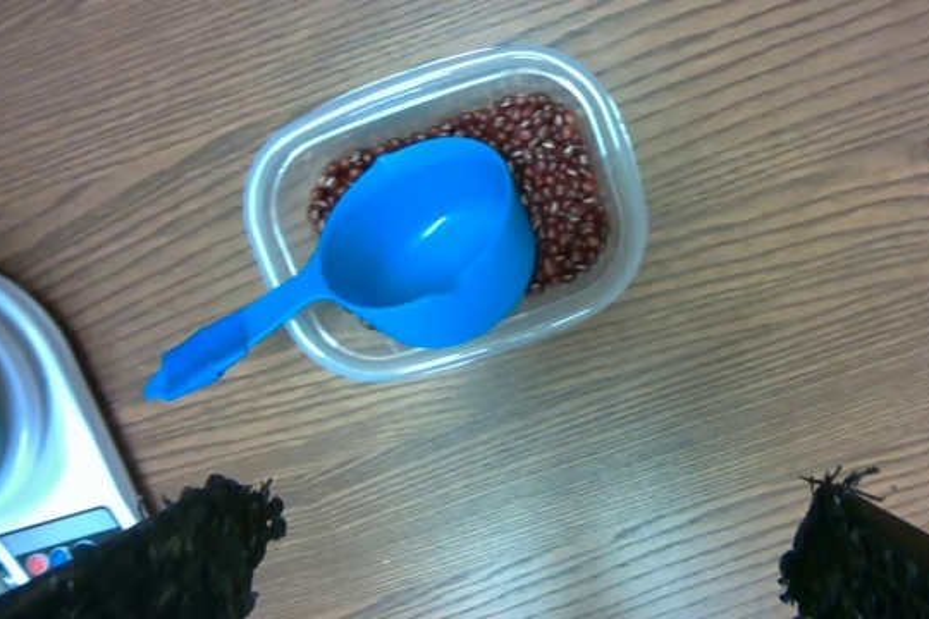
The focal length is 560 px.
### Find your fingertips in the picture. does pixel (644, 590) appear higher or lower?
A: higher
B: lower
B

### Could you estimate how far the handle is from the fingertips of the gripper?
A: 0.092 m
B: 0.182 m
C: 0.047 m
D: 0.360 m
B

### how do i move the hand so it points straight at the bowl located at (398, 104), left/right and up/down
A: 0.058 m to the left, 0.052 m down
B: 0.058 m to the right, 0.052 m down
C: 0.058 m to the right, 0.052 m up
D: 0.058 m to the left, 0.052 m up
D

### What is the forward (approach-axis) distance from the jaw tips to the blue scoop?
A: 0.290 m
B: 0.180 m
B

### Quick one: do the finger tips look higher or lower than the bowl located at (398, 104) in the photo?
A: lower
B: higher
A

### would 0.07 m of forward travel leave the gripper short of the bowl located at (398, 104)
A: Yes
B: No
A

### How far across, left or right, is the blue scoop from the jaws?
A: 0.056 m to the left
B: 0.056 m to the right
A

